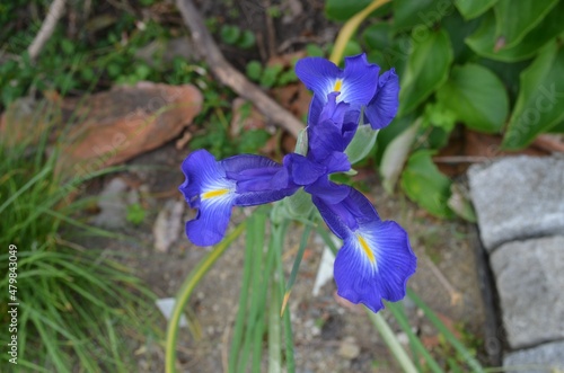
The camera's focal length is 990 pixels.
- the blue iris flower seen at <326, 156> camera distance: 0.38 m.
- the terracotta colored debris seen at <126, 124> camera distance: 0.72 m.
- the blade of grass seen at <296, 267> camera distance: 0.43 m.
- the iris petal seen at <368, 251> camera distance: 0.39 m.
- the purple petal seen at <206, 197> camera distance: 0.40 m.
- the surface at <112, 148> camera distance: 0.72 m.
